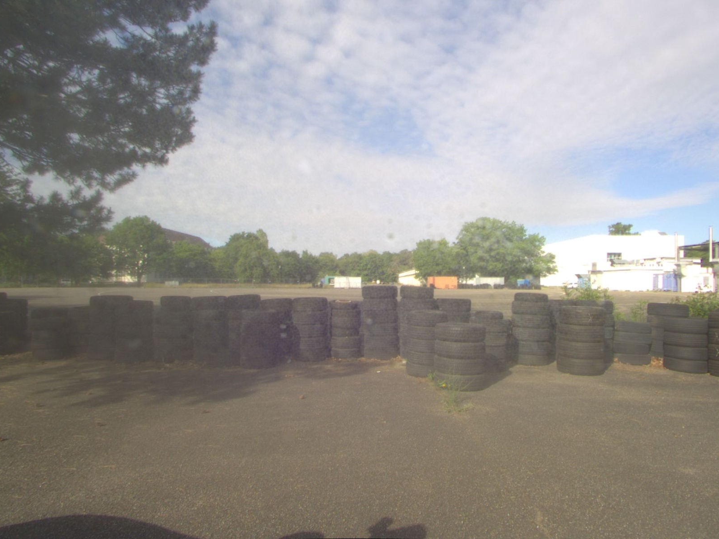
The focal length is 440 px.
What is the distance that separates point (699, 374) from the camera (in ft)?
24.1

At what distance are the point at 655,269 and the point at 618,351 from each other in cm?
8191

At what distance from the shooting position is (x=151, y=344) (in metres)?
8.11

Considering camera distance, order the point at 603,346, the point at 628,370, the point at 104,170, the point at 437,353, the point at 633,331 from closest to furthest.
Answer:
the point at 437,353 → the point at 603,346 → the point at 628,370 → the point at 633,331 → the point at 104,170

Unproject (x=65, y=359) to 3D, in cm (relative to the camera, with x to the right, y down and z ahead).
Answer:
(-550, 162, 818)

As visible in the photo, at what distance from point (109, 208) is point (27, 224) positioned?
5.86ft

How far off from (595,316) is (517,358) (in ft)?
4.87

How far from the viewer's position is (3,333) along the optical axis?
28.0 feet

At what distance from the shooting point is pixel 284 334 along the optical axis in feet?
26.5

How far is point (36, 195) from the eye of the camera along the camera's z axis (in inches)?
441

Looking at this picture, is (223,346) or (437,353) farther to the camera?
(223,346)

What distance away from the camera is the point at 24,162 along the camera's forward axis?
1168 cm

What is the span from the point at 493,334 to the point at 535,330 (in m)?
1.10

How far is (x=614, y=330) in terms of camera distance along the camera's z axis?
27.1 ft

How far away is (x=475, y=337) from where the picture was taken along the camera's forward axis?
5.67m

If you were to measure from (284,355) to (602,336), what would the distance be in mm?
5275

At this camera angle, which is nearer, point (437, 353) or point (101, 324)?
point (437, 353)

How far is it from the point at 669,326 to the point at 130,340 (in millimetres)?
9497

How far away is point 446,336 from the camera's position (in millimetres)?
5788

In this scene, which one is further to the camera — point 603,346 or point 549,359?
point 549,359

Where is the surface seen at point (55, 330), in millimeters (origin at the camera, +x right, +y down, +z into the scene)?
(-5698, 1107, 8177)

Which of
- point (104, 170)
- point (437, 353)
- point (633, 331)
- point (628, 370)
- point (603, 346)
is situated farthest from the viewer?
point (104, 170)

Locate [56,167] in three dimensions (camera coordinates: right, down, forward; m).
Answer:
(-8.26, -2.67, 11.99)
